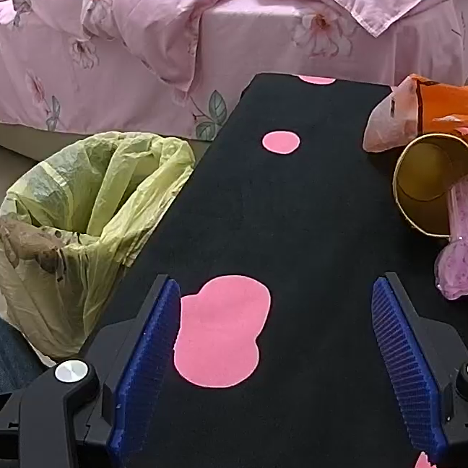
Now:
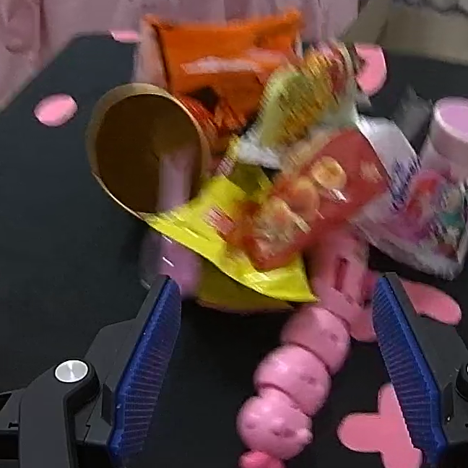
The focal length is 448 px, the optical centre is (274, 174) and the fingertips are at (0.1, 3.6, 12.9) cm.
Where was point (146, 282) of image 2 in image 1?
[444, 281]
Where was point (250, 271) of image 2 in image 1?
out of view
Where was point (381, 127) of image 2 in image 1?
out of view
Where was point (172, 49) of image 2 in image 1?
[427, 102]
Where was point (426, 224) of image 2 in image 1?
out of view
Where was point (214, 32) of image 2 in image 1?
[460, 91]
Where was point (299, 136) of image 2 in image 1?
out of view
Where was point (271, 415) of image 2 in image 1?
out of view
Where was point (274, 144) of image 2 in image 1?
out of view
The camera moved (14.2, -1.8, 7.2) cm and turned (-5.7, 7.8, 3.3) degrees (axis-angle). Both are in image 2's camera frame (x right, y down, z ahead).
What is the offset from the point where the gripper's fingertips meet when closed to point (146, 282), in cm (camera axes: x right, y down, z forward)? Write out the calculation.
Same point in image 1: (444, 281)
Lens distortion: too large to triangulate
Estimated depth ≈ 23.1 cm
Right of the camera ≈ -6.9 cm
Down from the camera ≈ 5.8 cm
Offset = (right, down, depth) - fingertips = (-6.9, 5.8, 23.1) - (0.1, 3.6, 12.9) = (-7.0, 2.2, 10.2) cm
Between the fingers? no
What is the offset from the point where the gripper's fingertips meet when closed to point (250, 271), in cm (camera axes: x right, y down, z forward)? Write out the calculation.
Same point in image 1: out of view, so can't triangulate
Estimated depth ≈ 19.4 cm
Right of the camera = (x - centre x) · depth / focal length = (250 - 274) · 19.4 / 448 = -1.0 cm
Down from the camera = (y - centre y) · depth / focal length = (271 - 174) · 19.4 / 448 = 4.2 cm
Offset = (right, down, depth) - fingertips = (-1.0, 4.2, 19.4) - (0.1, 3.6, 12.9) = (-1.1, 0.6, 6.5) cm
Between the fingers? no
